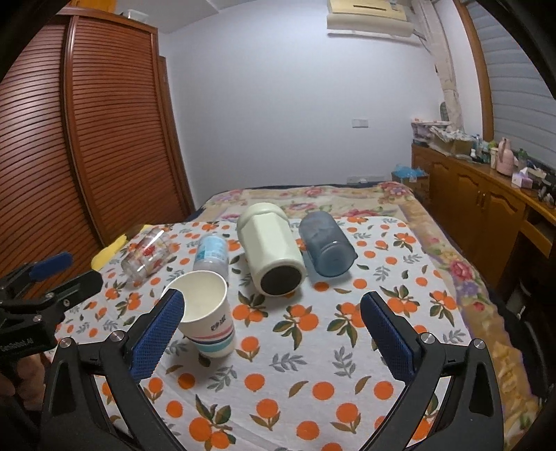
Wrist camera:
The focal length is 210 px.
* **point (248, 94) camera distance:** 183.2 centimetres
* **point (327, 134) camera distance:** 193.0 centimetres
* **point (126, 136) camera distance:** 84.3 centimetres
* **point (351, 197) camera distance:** 124.3 centimetres
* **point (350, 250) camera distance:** 28.1 centimetres
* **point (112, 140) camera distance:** 74.7 centimetres
